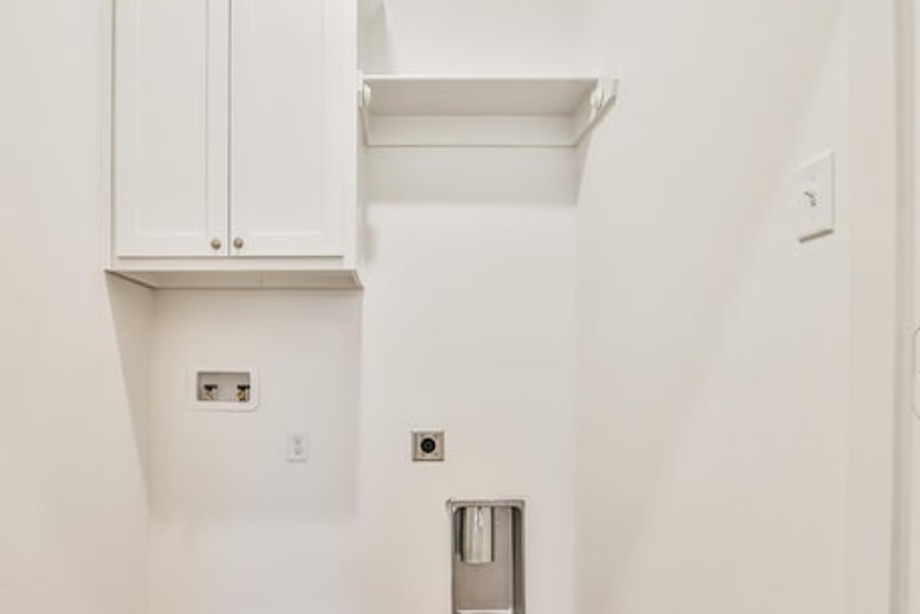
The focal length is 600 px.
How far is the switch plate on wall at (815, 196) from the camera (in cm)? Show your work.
Endpoints: (815, 158), (815, 238)
Real size ≈ 11.8 cm
Size in the image = 238 − 158 = 80 px
Distance from the camera = focal length × real size / size in the image = 600 × 11.8 / 80 = 88.5 cm
